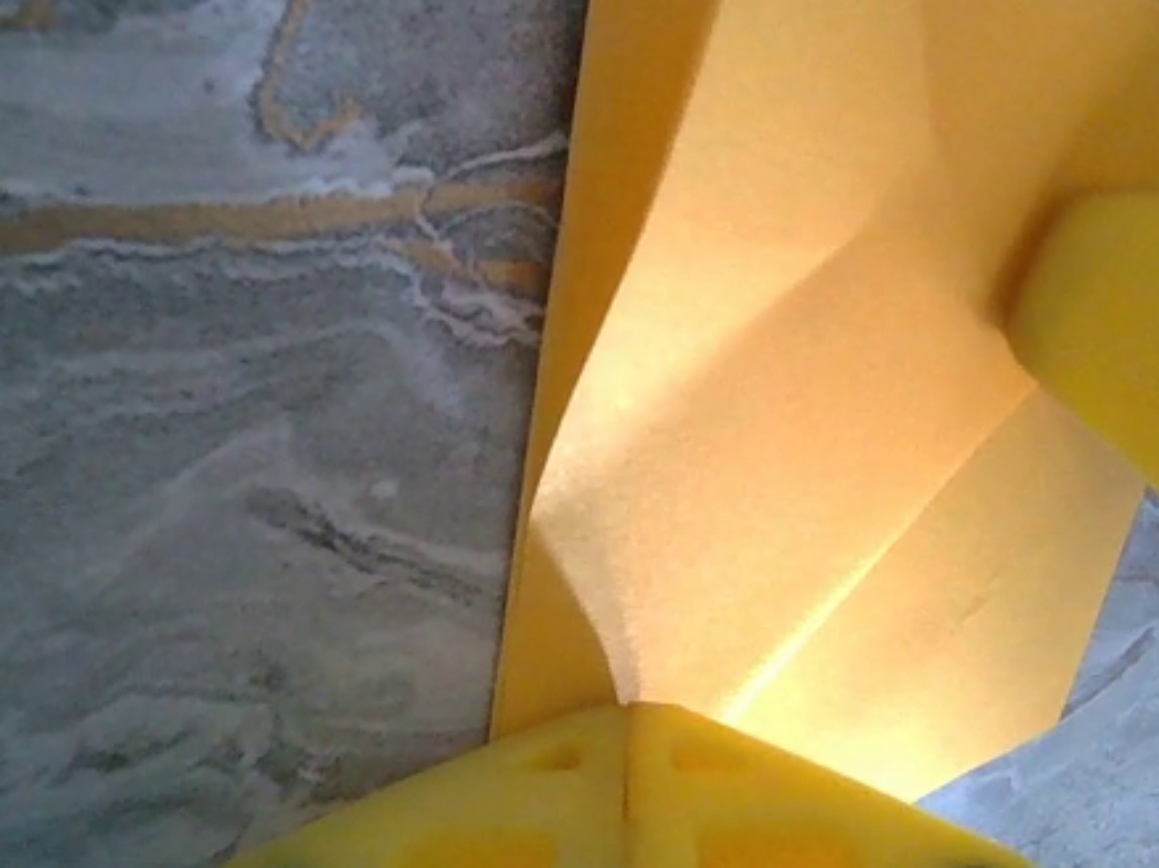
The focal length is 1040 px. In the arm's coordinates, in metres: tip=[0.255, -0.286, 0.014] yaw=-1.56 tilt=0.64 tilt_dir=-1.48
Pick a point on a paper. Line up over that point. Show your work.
Paper: at (834, 120)
Spot straight below the gripper: (610, 757)
Offset right in the image ≈ 0.017 m
Offset up in the image ≈ 0.056 m
Image right, in the arm's axes = (cos(yaw), sin(yaw)) = (cos(-1.56), sin(-1.56)) = (0.011, -1.000)
Image up, in the arm's axes = (-sin(yaw), cos(yaw)) = (1.000, 0.011)
Move = offset right · image right + offset up · image up = 0.017 · (0.011, -1.000) + 0.056 · (1.000, 0.011) = (0.056, -0.016) m
Target = tip + move = (0.255, -0.286) + (0.056, -0.016) = (0.311, -0.302) m
Distance to move = √(0.056² + (-0.016)²) = 0.058 m
Lined up before the move (within 0.02 m)? 0.058 ≥ 0.02, so no
